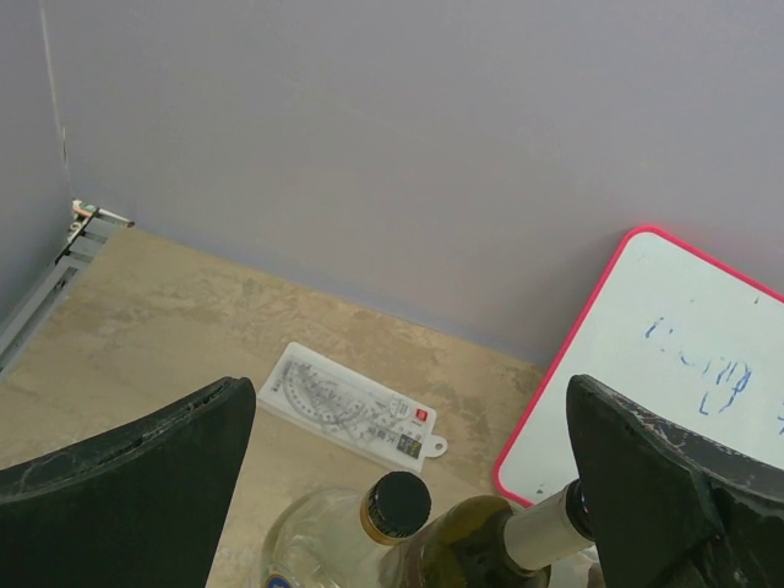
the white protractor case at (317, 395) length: 19.0 cm
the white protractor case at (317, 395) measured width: 7.5 cm
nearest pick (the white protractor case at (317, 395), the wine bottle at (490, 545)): The wine bottle
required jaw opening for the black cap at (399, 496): 2.8 cm
